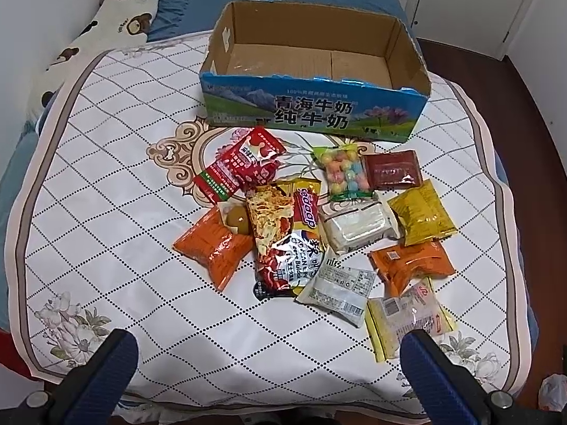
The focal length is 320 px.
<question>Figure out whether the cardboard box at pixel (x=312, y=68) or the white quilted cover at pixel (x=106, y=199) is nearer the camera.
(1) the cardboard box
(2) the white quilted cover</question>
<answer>2</answer>
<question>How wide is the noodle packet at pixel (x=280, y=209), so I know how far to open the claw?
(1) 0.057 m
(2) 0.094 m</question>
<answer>2</answer>
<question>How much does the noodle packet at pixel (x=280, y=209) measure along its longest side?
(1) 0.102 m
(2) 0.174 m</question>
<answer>2</answer>
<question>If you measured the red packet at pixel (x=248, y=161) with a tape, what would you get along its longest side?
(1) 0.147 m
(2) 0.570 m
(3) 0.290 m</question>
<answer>1</answer>
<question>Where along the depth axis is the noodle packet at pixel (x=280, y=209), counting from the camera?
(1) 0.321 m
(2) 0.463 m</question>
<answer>2</answer>
